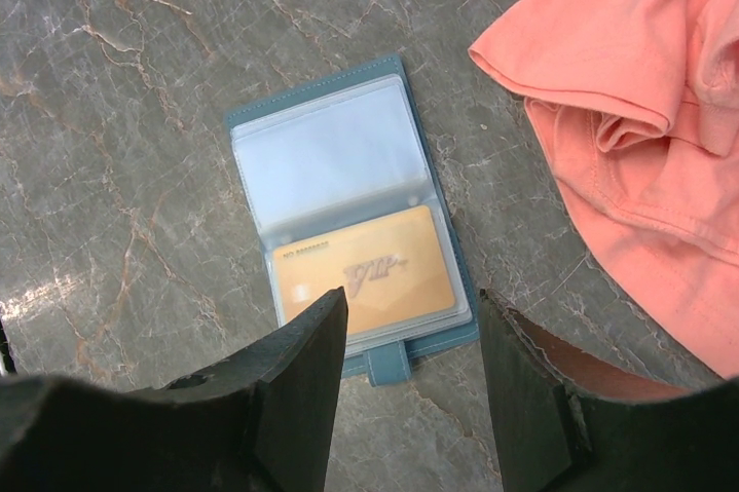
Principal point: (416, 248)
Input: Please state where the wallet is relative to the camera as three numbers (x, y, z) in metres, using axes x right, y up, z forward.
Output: (-0.040, 0.038, 0.230)
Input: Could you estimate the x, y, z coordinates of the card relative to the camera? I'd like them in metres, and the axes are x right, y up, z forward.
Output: (-0.019, -0.005, 0.225)
